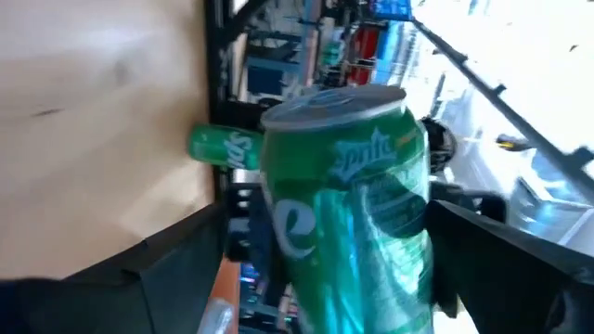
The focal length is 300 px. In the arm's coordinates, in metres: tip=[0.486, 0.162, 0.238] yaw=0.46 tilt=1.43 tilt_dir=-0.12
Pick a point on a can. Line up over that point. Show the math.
Can: pixel (345, 215)
Spot straight below the gripper: left of the image
Offset right in the image ≈ -0.008 m (as if seen from straight overhead; perspective puts the point's pixel right of the landing spot)
Offset up in the image ≈ 0.018 m
Image right, in the arm's axes = (cos(yaw), sin(yaw)) = (cos(0.46), sin(0.46)) = (0.896, 0.444)
Image up, in the arm's axes = (-sin(yaw), cos(yaw)) = (-0.444, 0.896)
Move = offset right * image right + offset up * image up = -0.008 * (0.896, 0.444) + 0.018 * (-0.444, 0.896) = (-0.015, 0.013) m
Target = tip + move = (0.486, 0.162) + (-0.015, 0.013) = (0.471, 0.175) m
Length of the move = sqrt((-0.015)^2 + 0.013^2) = 0.01985 m
Already lined up (within 0.02 m)? 0.01985 < 0.02, so yes
